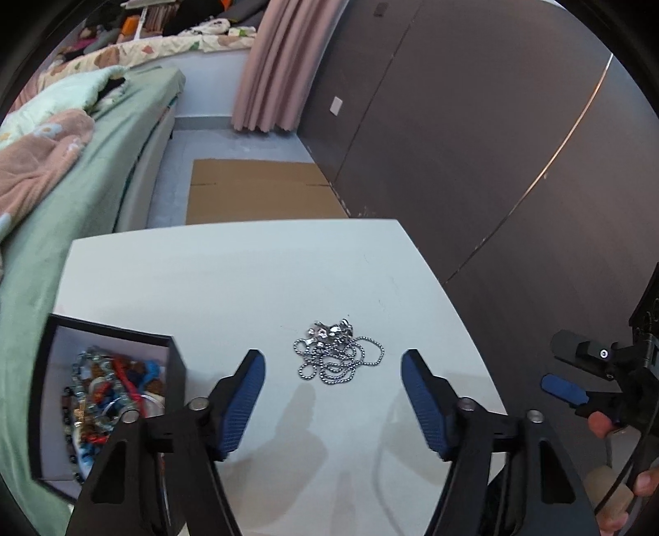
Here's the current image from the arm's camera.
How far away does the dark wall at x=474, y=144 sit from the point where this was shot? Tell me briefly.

Looks like 528 mm.

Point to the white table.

x=247, y=280

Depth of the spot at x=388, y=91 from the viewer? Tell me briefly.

Looks like 749 mm.

